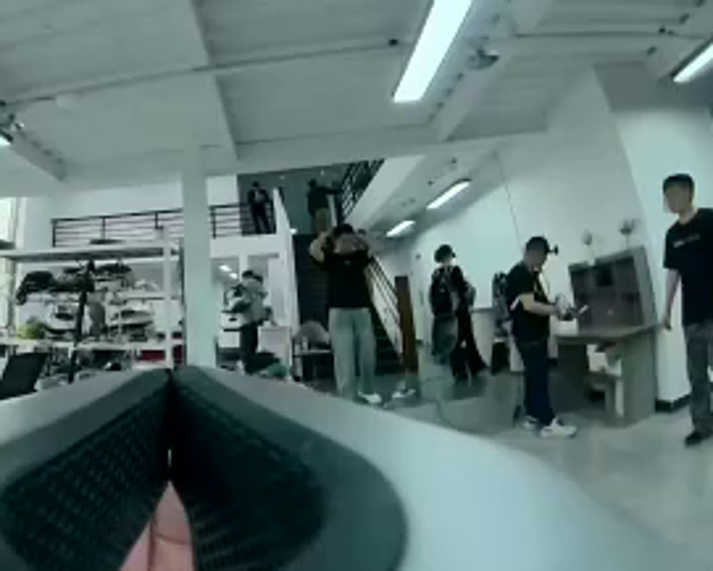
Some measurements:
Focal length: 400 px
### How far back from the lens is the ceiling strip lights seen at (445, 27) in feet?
5.7 ft

